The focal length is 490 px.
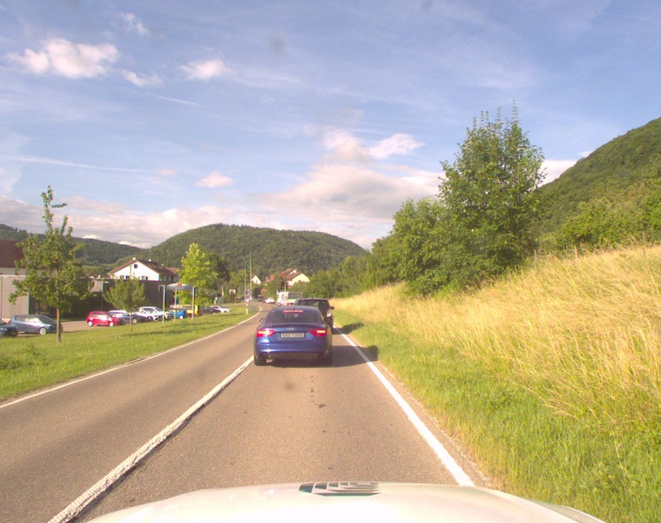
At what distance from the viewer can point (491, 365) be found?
29.4ft

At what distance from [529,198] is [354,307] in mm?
19435

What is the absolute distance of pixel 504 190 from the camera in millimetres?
21198

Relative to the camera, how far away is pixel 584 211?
43391mm

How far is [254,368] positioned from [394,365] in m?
3.11

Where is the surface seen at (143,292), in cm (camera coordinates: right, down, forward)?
(-1228, 208, 3203)

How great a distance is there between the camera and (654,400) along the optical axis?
4779 mm

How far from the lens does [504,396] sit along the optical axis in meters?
6.16

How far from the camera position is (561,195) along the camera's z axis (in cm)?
2150

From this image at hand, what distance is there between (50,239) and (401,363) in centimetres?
1884

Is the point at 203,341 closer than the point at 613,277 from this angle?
No

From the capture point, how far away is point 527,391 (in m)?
7.44

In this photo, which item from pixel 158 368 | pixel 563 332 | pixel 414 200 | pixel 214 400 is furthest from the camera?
pixel 414 200

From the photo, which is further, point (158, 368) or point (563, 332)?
point (158, 368)

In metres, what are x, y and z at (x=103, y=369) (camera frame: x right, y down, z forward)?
(-5.19, 2.45, 10.99)

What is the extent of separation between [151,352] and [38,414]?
8.27 metres

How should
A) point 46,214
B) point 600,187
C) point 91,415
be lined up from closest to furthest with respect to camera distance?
point 91,415, point 46,214, point 600,187

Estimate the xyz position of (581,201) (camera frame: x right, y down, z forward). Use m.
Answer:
(21.94, -5.09, 42.86)

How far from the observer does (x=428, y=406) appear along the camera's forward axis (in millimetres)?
6666

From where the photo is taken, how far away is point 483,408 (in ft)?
20.0

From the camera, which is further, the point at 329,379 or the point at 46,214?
the point at 46,214

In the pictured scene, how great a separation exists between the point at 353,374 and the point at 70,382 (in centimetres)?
540

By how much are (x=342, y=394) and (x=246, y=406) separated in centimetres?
163
